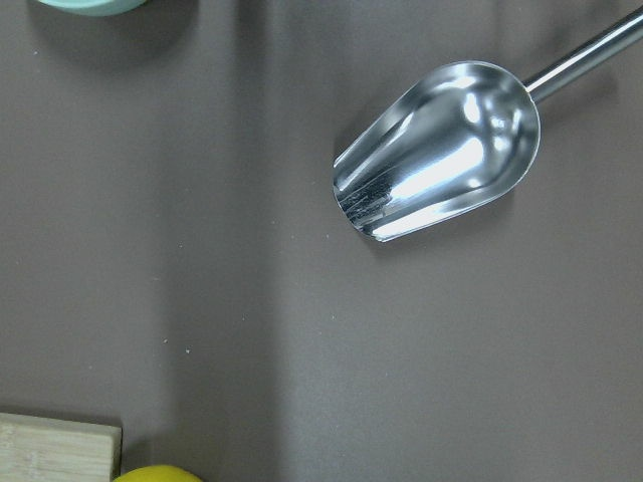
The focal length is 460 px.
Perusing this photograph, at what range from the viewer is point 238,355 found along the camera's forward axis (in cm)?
36.8

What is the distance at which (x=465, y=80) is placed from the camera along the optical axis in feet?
1.056

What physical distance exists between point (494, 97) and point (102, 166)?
29.7cm

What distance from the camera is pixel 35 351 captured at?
0.372 m

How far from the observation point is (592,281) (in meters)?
0.358

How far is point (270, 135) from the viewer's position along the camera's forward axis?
360 mm

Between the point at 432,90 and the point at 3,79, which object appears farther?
the point at 3,79

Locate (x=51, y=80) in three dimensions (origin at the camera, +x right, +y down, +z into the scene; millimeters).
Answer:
(-212, -124, 363)

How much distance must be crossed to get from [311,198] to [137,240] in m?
0.142

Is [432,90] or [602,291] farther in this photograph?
[602,291]

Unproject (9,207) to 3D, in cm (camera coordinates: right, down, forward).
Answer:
(-24.9, -2.6, 36.8)

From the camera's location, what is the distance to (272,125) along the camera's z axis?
0.359m

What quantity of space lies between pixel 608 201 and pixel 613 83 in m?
0.089

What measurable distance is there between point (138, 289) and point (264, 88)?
0.186 m

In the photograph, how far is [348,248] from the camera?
0.362 meters

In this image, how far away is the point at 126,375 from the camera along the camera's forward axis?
0.371 metres

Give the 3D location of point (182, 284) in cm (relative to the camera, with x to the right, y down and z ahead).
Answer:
(-11.1, 3.6, 36.7)

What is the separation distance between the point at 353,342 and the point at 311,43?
23.4 cm

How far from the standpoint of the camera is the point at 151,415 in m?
0.371

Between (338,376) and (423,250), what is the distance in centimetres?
11.9
